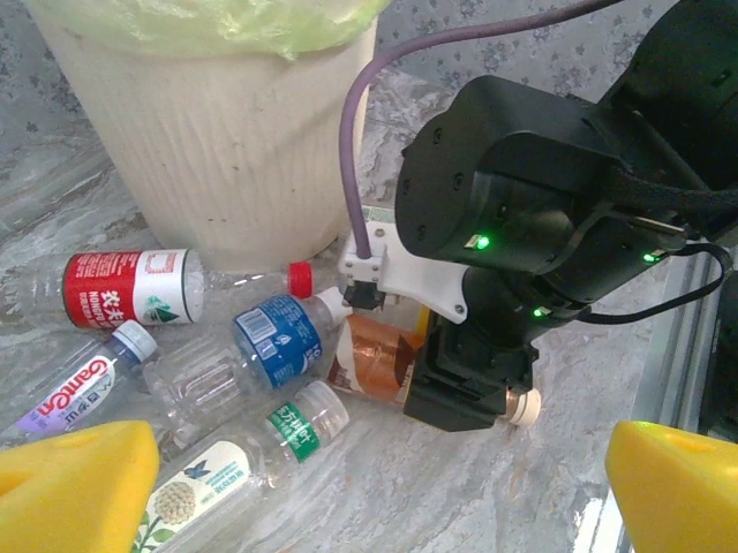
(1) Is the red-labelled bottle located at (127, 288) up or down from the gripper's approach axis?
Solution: Down.
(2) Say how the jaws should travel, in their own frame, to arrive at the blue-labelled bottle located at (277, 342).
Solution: Left: 0.07 meters / down: 0.11 meters / forward: 0.21 meters.
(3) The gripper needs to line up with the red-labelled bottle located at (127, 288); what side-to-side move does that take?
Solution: Left: 0.20 meters.
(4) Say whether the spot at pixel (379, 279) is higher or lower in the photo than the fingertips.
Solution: Higher.
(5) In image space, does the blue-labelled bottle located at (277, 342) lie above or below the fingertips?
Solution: Above.
